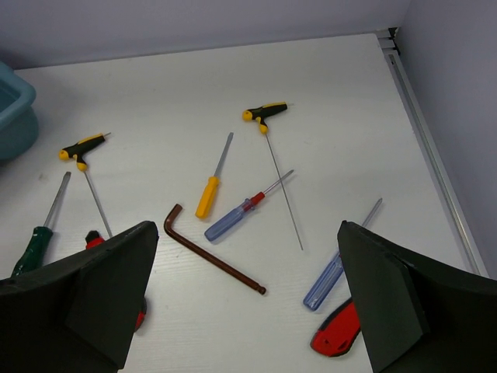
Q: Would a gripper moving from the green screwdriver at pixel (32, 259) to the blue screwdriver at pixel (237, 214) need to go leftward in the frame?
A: No.
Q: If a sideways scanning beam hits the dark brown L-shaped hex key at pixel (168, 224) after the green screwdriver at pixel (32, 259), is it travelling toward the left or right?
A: Right.
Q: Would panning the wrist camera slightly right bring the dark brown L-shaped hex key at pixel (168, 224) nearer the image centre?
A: No.
